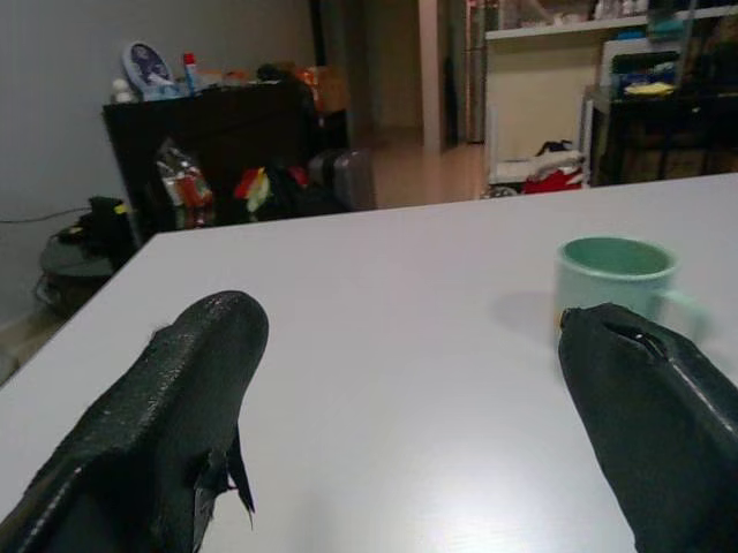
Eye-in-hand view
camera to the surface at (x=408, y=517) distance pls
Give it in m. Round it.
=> 0.26 m
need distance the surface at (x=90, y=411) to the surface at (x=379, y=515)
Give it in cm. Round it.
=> 23 cm
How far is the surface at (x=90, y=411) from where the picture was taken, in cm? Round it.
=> 6 cm
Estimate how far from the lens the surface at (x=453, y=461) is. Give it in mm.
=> 288 mm
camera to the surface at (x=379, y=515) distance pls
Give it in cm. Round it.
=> 26 cm
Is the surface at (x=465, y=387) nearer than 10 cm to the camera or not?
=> no
